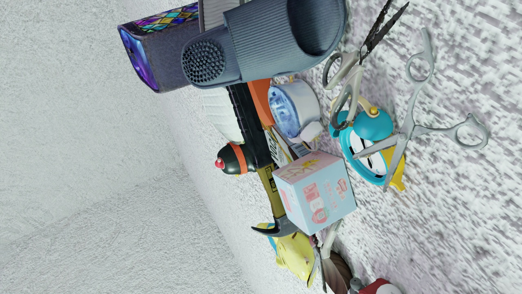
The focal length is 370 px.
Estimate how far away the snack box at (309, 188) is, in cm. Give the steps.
Edges: (303, 156), (328, 225)
Actual size parallel to the image plane ≈ 11.8 cm
Size in the image = √((328 − 303)² + (225 − 156)²) = 73 px
Distance from the camera = focal length × actual size / size in the image = 370 × 11.8 / 73 = 59.8 cm
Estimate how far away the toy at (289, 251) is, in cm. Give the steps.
Edges: (273, 222), (309, 288)
Actual size parallel to the image plane ≈ 18.4 cm
Size in the image = √((309 − 273)² + (288 − 222)²) = 75 px
Distance from the camera = focal length × actual size / size in the image = 370 × 18.4 / 75 = 90.8 cm
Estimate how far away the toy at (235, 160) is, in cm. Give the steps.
Edges: (214, 162), (253, 162)
Actual size parallel to the image plane ≈ 10.0 cm
Size in the image = 253 − 214 = 39 px
Distance from the camera = focal length × actual size / size in the image = 370 × 10.0 / 39 = 94.9 cm
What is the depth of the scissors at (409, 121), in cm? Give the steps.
Edges: (421, 30), (488, 141)
Actual size parallel to the image plane ≈ 12.6 cm
Size in the image = √((488 − 421)² + (141 − 30)²) = 130 px
Distance from the camera = focal length × actual size / size in the image = 370 × 12.6 / 130 = 35.9 cm
